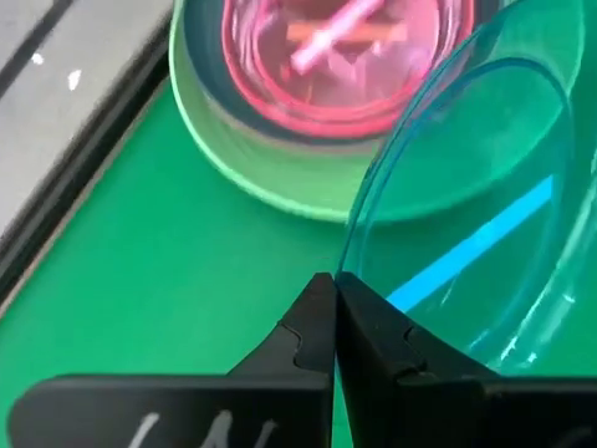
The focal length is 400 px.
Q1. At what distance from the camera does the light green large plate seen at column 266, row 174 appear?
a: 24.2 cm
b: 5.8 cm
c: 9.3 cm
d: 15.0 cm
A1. a: 24.2 cm

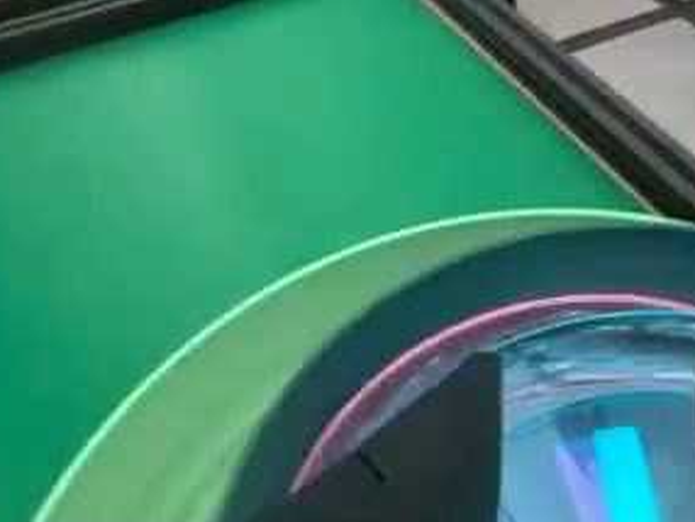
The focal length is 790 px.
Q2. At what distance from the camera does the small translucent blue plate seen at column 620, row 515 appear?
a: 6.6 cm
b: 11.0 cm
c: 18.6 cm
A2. c: 18.6 cm

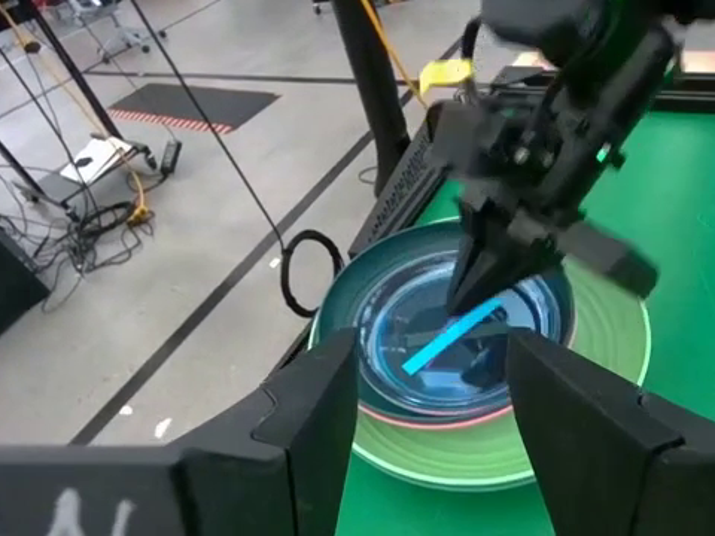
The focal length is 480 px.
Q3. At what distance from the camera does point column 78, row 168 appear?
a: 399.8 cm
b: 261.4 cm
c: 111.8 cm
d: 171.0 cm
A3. b: 261.4 cm

